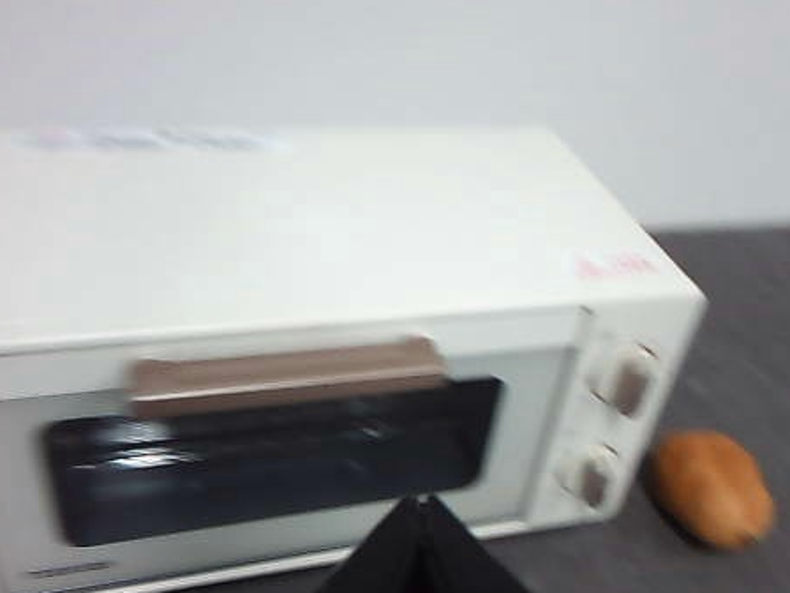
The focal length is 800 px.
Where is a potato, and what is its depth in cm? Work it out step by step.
Location: (713, 491)
Edge pixels: (661, 443), (766, 532)
Size in the image = √((766 − 661)² + (532 − 443)²) = 138 px
Real size ≈ 8.9 cm
Depth = focal length × real size / size in the image = 800 × 8.9 / 138 = 51.6 cm
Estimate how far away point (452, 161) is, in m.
0.50
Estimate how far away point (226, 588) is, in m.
0.48
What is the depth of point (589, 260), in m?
0.42
